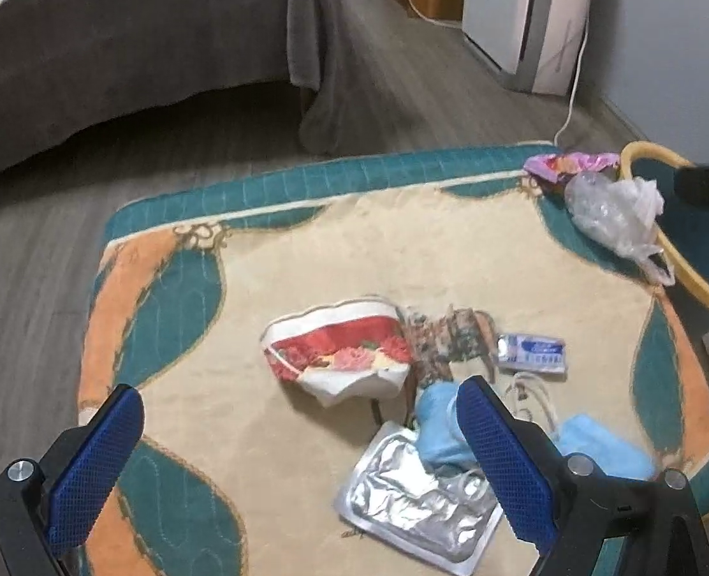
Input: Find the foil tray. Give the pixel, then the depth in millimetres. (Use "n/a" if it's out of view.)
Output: <419, 498>, 200 mm
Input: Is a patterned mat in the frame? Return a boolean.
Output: True
